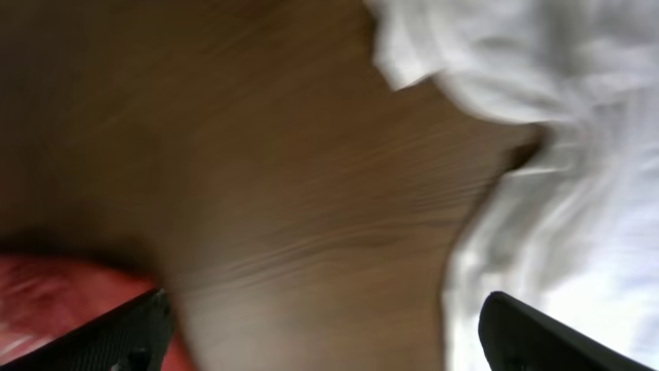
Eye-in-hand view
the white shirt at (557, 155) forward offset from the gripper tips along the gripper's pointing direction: 0.12 m
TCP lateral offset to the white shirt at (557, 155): Right: 0.14 m
